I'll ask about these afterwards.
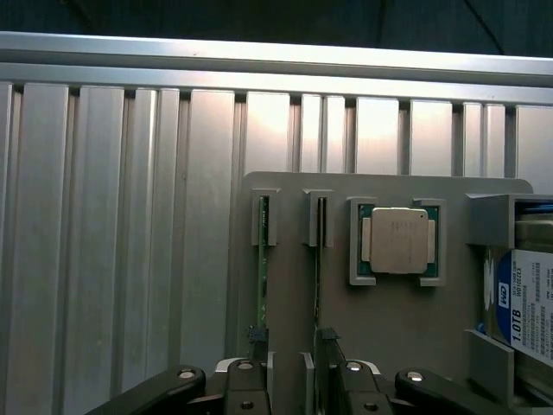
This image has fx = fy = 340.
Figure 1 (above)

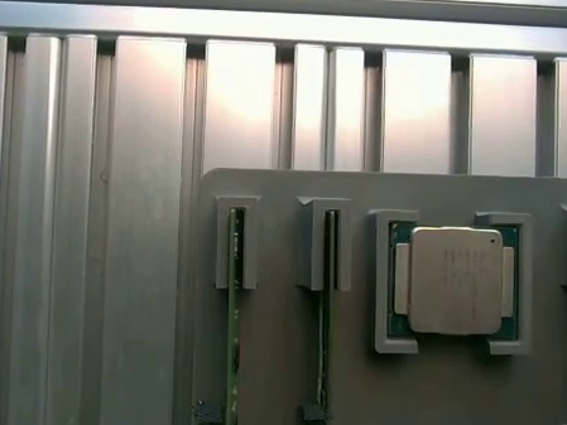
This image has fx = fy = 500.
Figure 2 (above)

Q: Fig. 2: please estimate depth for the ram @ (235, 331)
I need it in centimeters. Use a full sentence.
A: The photo places the ram @ (235, 331) at a depth of 19.3 centimeters.
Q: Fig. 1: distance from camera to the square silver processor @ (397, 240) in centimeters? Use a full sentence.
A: The camera's distance to the square silver processor @ (397, 240) comes out to 22.2 centimeters.
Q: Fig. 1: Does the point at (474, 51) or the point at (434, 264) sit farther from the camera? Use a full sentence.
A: Given the point at (474, 51) and the point at (434, 264), the farther one from the lens is the point at (474, 51).
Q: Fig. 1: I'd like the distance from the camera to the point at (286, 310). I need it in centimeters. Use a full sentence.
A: The distance from the camera to the point at (286, 310) is 23.2 centimeters.
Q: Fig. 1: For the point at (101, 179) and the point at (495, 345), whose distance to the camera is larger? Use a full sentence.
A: Of the point at (101, 179) and the point at (495, 345), the more remote from the camera is the point at (101, 179).
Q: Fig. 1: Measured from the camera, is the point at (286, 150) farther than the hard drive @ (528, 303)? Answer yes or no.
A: yes
